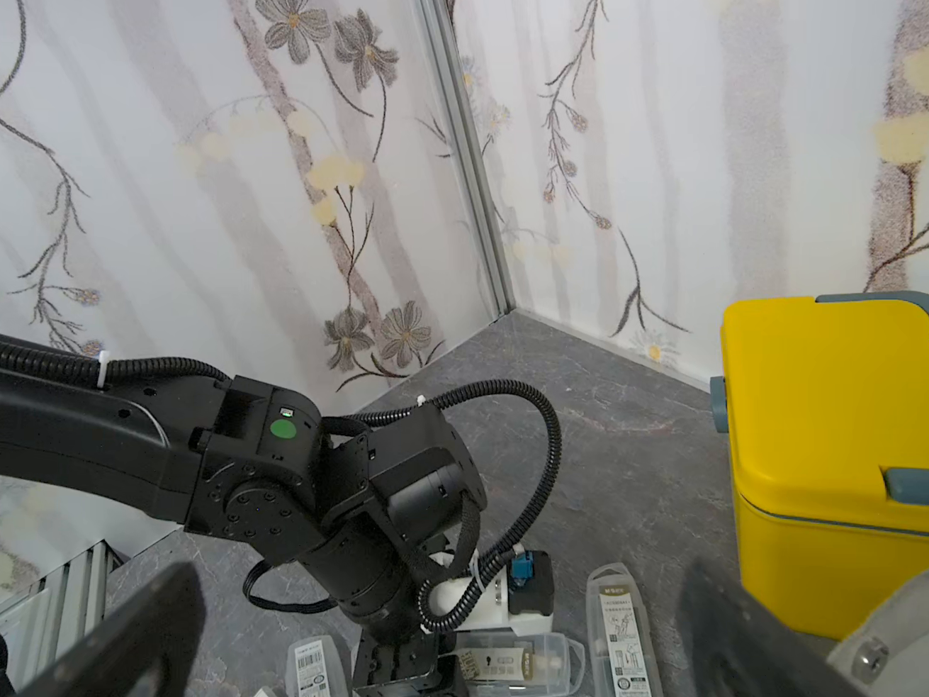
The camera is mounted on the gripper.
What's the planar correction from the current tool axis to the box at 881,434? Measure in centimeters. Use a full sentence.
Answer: Move the gripper 29.0 centimetres to the right and 11.2 centimetres down.
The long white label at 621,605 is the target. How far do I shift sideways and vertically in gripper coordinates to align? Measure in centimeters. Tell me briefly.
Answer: Shift 15.9 centimetres to the right and 29.3 centimetres down.
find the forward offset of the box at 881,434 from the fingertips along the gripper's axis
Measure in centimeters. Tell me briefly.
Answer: 18.6 centimetres forward.
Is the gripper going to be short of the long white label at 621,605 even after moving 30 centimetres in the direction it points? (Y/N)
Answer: N
